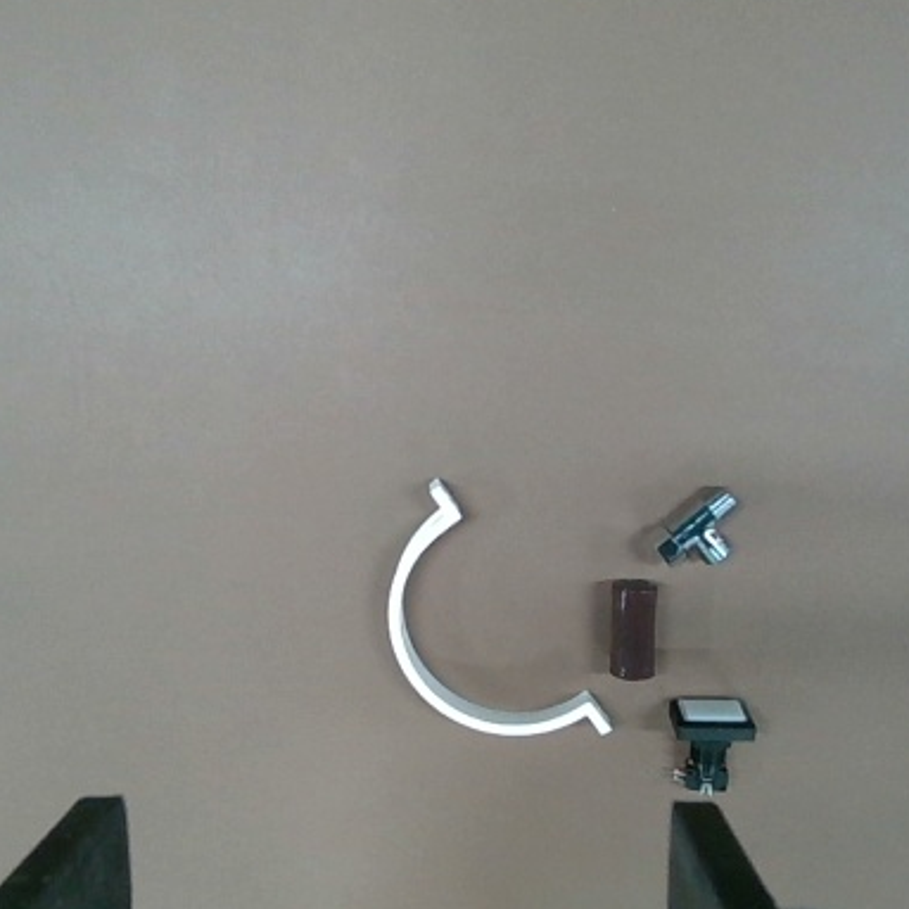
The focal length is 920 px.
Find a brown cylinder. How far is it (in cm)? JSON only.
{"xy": [630, 656], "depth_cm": 59.2}
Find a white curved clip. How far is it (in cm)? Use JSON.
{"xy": [582, 708], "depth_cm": 60.5}
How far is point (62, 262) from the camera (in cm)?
58.6
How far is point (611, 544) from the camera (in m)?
0.605
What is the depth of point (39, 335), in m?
0.594
